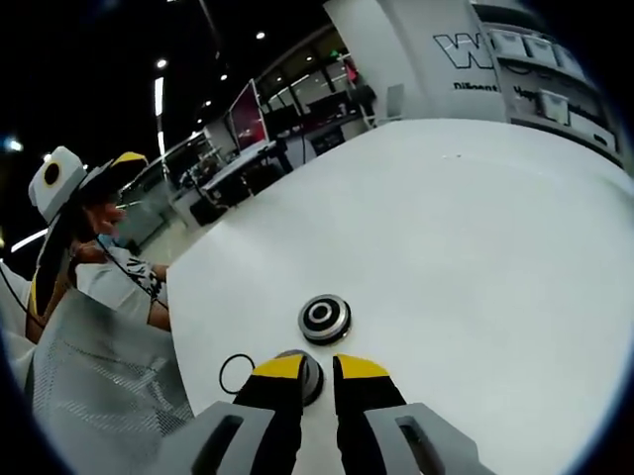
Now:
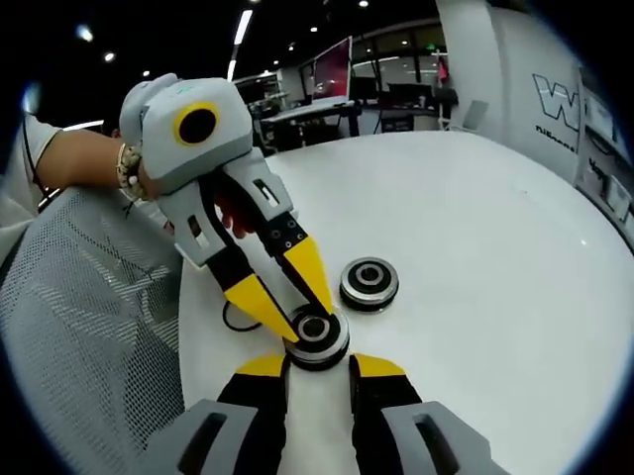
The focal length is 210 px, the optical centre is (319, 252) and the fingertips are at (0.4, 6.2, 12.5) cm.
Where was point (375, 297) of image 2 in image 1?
[331, 329]
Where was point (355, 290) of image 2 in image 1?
[313, 331]
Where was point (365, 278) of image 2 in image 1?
[317, 317]
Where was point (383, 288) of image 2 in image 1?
[336, 319]
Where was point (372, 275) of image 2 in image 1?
[323, 312]
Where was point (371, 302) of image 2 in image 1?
[330, 335]
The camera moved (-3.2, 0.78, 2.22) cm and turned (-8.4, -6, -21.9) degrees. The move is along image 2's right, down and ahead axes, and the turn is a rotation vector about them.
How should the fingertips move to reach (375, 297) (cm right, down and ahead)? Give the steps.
In image 1: (331, 329)
Lens distortion: too large to triangulate
Depth ≈ 13.4 cm
Right of the camera ≈ 3.7 cm
Down from the camera ≈ 3.0 cm
From the fingertips = (right, down, depth) − fingertips = (3.7, 3.0, 13.4) − (0.4, 6.2, 12.5) = (3.3, -3.2, 0.9) cm
Would closing now pinch that exact spot? no
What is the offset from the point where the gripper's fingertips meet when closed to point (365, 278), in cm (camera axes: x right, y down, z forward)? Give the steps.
In image 1: (317, 317)
Lens distortion: small
With the camera's turn undone = (317, 317) rotated by (8.4, 6, 21.9) degrees = (321, 284)
Disparity in x = 321 − 365 = -44 px
Pixels from centre = 321 − 319 = 2 px
Depth = (focal length × move right − pixels from centre × move ahead) ÷ disparity = (210 × (-3.2) − 2 × 2.22) ÷ (-44) = (-672 − 4.44) ÷ (-44) = -676.44 ÷ (-44) = 15.4 cm
Right of the camera = (x − centre x) × depth ÷ focal length = (365 − 319) × 15.4 ÷ 210 = 3.4 cm
Down from the camera = (y − centre y) × depth ÷ focal length = (278 − 252) × 15.4 ÷ 210 = 1.9 cm
From the fingertips = (right, down, depth) − fingertips = (3.4, 1.9, 15.4) − (0.4, 6.2, 12.5) = (3.0, -4.3, 2.9) cm
Would closing now pinch that exact spot? no
